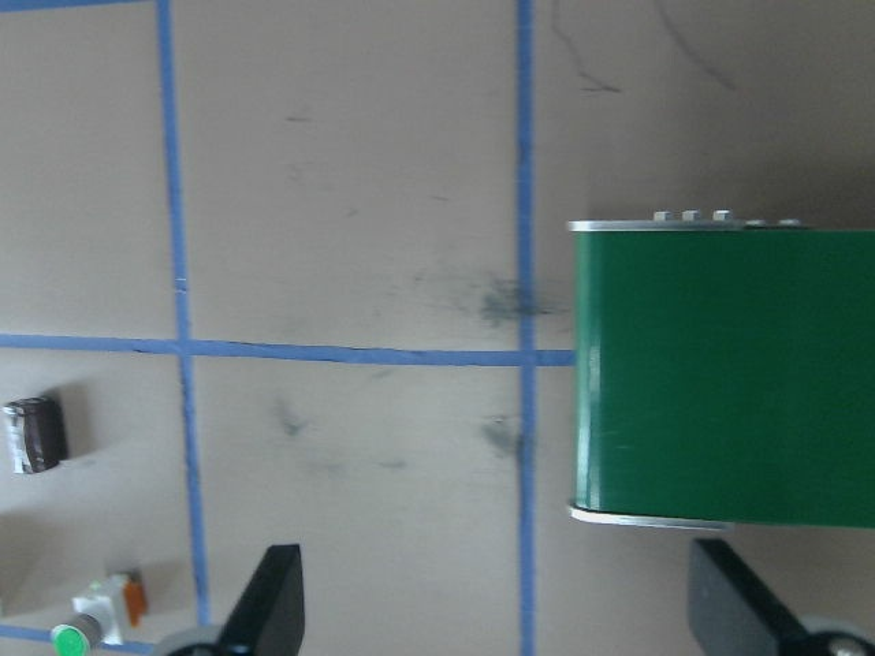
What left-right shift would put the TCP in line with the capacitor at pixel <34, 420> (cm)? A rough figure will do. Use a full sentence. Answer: The left/right gap between the gripper fingers and the capacitor at pixel <34, 420> measures 31 cm to the left.
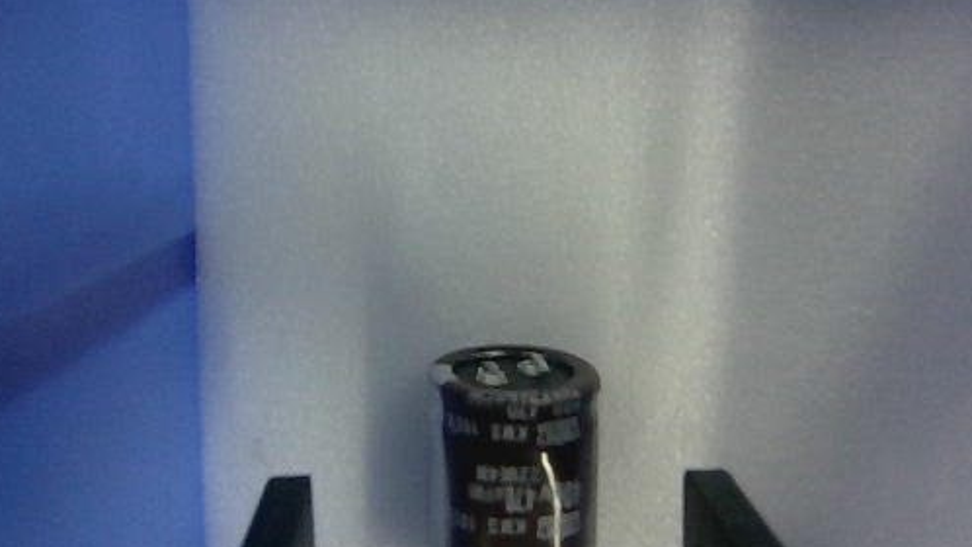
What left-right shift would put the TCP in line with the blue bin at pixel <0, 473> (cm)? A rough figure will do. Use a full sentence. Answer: The left/right gap between the gripper fingers and the blue bin at pixel <0, 473> measures 7 cm to the left.
